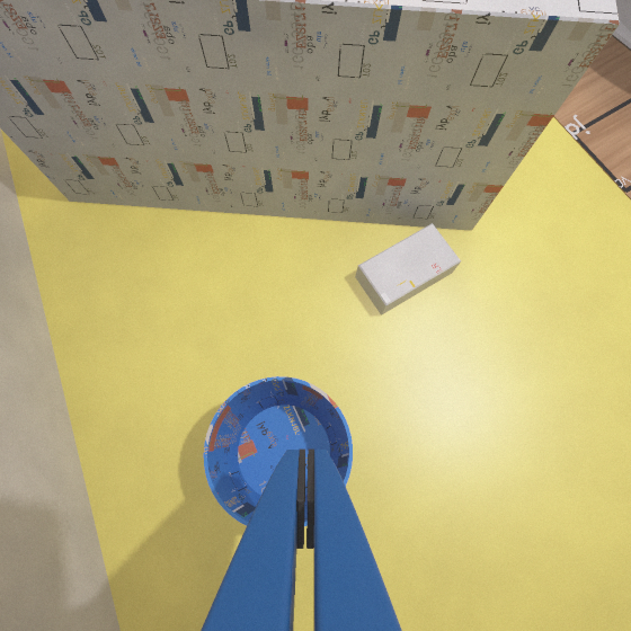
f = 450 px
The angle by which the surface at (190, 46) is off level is 90°.
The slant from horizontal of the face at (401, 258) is 0°.
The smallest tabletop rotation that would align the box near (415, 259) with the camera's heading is 57°.
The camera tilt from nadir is 17°.
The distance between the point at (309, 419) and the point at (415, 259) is 4.2 in.
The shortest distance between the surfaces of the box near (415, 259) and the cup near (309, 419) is 2.6 in.
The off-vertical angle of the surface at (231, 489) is 8°.
